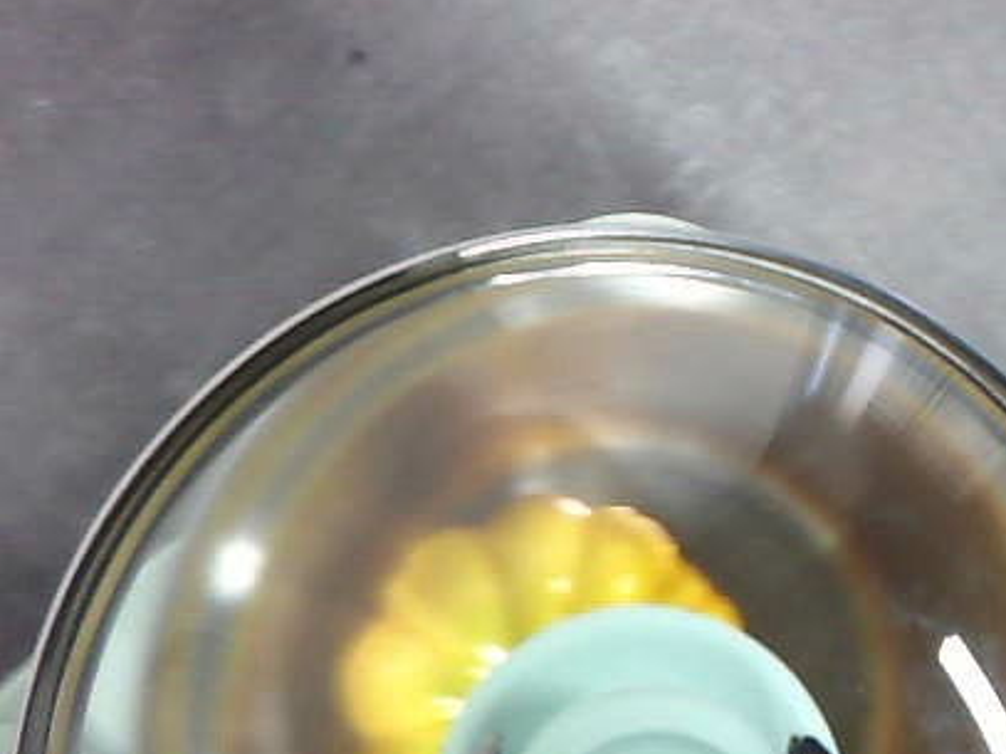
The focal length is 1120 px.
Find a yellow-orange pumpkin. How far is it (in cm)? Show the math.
Position in the image: (485, 616)
Edge pixels: (346, 723), (663, 531)
Size in pixels = √((663 − 346)² + (723 − 531)²) = 371 px
Physical size ≈ 5.4 cm
Depth = focal length × physical size / size in pixels = 1120 × 5.4 / 371 = 16.3 cm
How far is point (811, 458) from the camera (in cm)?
16.4
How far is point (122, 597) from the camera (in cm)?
15.0
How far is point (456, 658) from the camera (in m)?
0.17
